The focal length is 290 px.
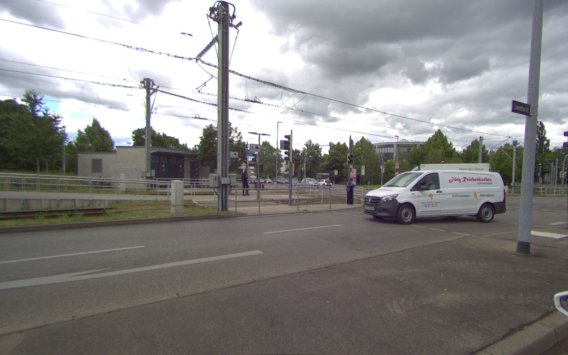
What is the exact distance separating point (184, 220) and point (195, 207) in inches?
127

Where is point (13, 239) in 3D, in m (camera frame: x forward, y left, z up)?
(6.48, 6.06, -1.28)

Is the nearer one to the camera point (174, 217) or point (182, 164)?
point (174, 217)

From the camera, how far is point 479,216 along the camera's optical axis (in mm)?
11732

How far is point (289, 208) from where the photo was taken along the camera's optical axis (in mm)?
13125

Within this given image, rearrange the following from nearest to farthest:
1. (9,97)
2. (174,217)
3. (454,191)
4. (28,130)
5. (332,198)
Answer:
1. (174,217)
2. (454,191)
3. (332,198)
4. (28,130)
5. (9,97)

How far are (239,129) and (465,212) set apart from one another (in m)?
27.2

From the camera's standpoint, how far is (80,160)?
96.3ft

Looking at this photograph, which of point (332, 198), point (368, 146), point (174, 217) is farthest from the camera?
point (368, 146)

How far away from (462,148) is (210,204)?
72.7m

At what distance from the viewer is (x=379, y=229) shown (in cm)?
833

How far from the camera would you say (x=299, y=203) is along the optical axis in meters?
15.4

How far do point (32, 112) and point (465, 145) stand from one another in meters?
77.5

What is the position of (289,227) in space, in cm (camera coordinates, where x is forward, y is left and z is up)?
(838, -9, -133)

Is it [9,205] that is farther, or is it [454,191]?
[9,205]

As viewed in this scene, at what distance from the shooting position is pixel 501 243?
621cm

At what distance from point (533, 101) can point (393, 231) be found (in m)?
4.15

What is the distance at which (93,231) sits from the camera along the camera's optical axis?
7422 millimetres

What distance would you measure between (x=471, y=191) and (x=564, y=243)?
13.3 ft

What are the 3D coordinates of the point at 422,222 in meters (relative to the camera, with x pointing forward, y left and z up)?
(9.93, -4.66, -1.40)

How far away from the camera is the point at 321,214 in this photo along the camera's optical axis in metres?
11.2

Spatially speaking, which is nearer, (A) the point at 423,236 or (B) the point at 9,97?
(A) the point at 423,236

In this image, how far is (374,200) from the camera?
11103 mm
